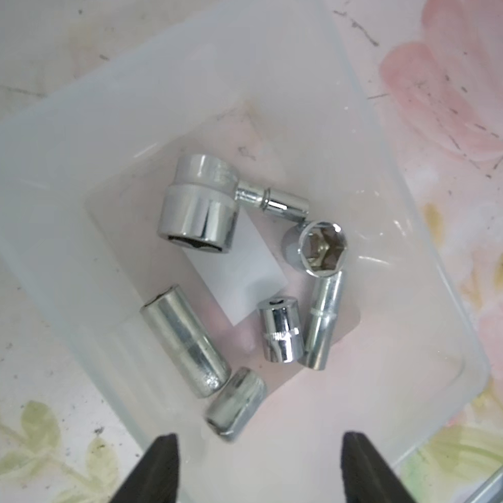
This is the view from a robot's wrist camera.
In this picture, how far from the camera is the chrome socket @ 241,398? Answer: about 0.155 metres
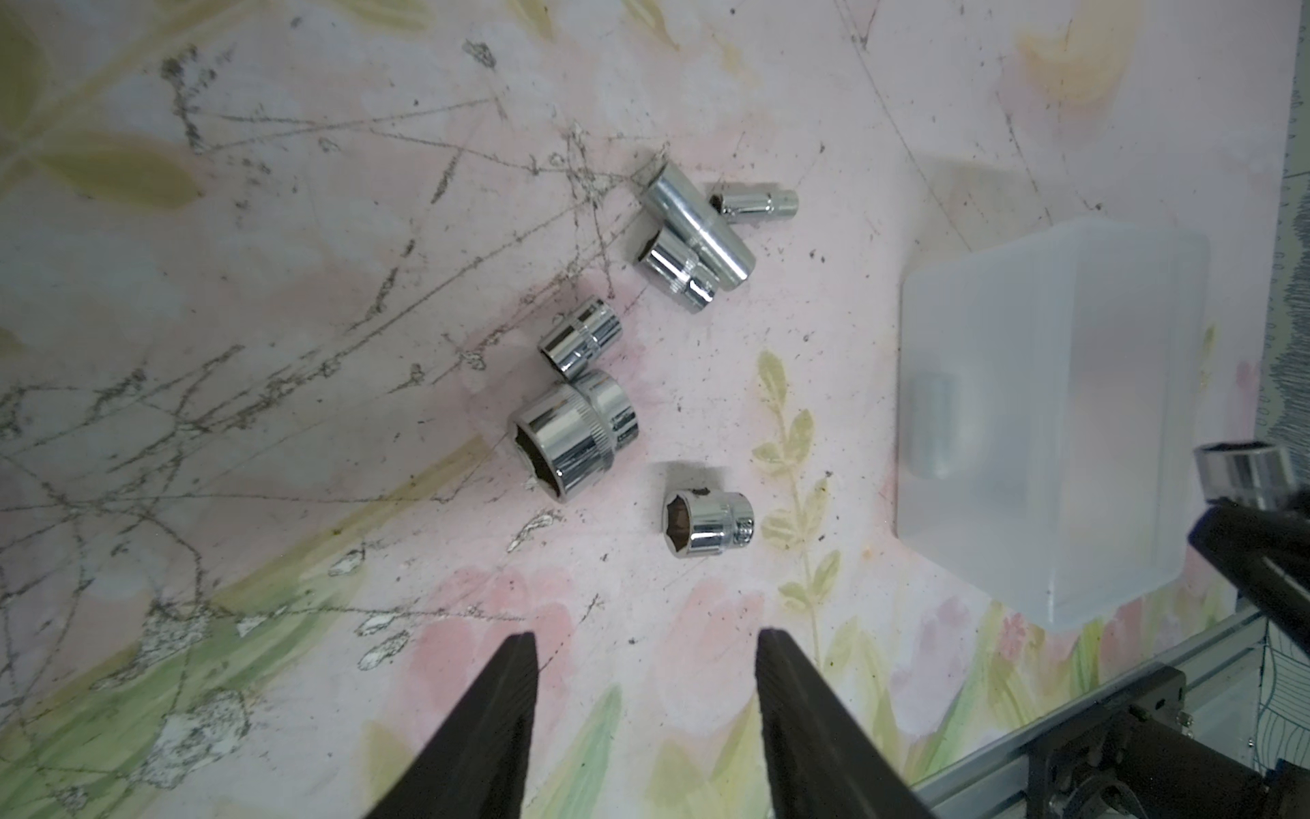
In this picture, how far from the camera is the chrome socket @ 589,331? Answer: about 0.150 metres
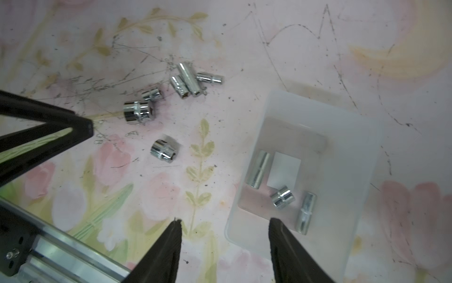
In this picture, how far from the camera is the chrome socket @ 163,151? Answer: about 0.216 metres
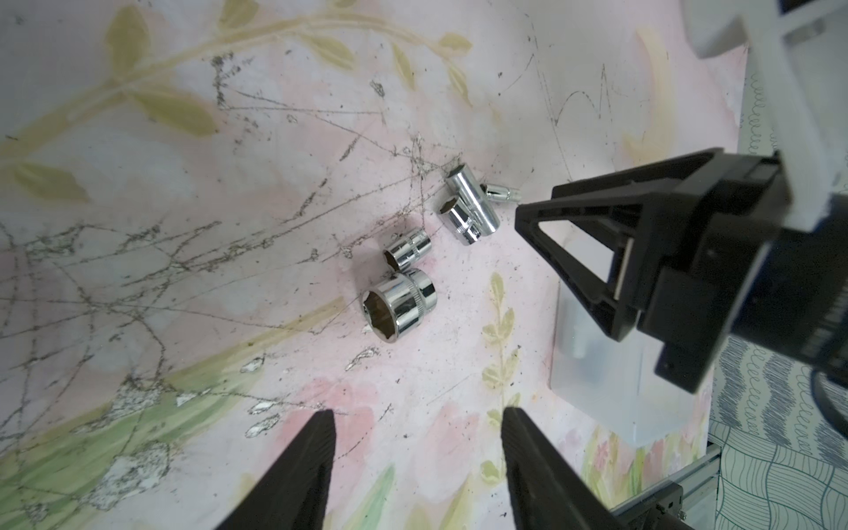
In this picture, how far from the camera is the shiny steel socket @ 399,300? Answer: about 0.152 metres
